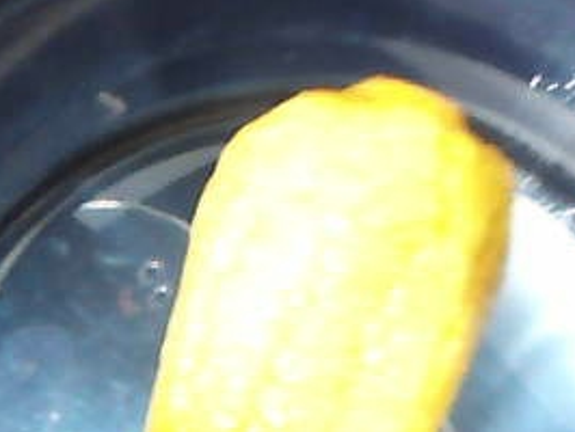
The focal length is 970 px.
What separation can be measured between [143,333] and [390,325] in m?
0.066

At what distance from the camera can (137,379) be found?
0.516 feet

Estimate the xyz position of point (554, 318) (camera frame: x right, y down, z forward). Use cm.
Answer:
(4.5, 1.8, 16.6)

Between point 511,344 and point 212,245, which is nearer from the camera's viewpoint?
point 212,245

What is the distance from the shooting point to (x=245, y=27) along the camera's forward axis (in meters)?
0.157

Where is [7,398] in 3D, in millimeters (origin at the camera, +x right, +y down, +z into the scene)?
(-46, 30, 158)

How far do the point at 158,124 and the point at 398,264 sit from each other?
7.1 cm

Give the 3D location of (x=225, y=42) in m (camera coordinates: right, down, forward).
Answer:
(-0.010, -0.027, 0.158)

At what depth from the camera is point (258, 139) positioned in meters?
0.112

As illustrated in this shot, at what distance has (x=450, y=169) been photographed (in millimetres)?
106

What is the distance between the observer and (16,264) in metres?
0.162

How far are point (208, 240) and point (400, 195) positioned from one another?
0.023 metres

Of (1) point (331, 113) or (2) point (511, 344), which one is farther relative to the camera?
(2) point (511, 344)

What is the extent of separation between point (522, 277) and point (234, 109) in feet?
0.184

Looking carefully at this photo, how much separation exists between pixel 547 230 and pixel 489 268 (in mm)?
60

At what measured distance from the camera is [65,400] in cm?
15.7

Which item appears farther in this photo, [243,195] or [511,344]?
[511,344]

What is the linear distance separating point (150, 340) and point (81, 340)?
12 millimetres

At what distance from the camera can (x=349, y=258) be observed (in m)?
0.104

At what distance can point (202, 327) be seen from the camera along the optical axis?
107mm

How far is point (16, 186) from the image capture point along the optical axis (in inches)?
6.33
